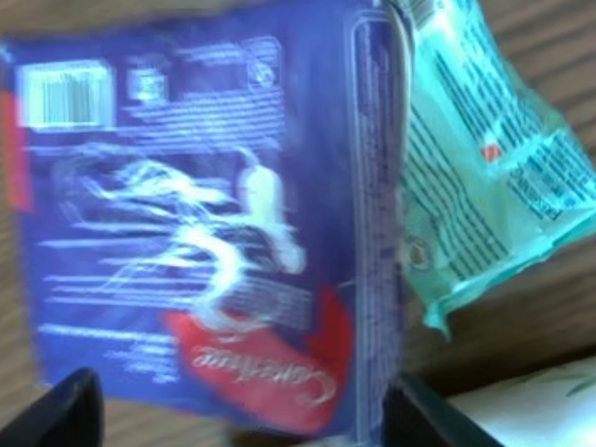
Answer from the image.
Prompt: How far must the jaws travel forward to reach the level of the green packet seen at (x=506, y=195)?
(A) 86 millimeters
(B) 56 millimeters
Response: A

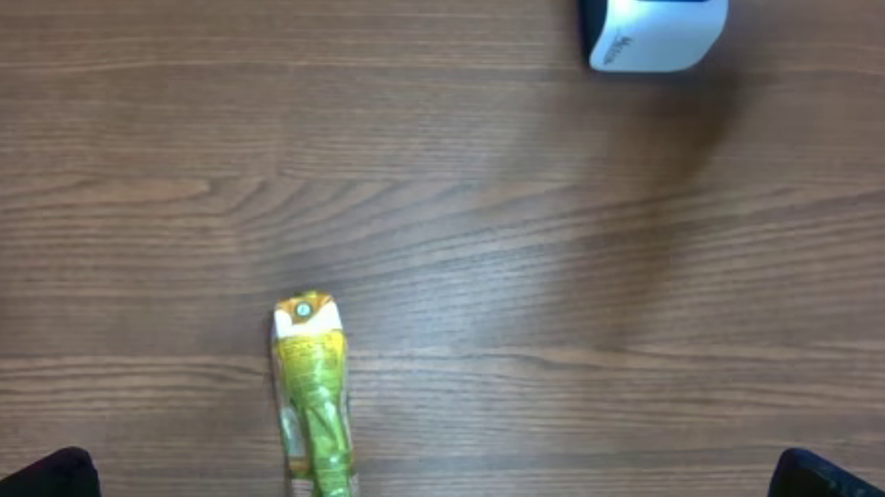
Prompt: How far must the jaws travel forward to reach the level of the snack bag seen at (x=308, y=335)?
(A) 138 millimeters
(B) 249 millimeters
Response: B

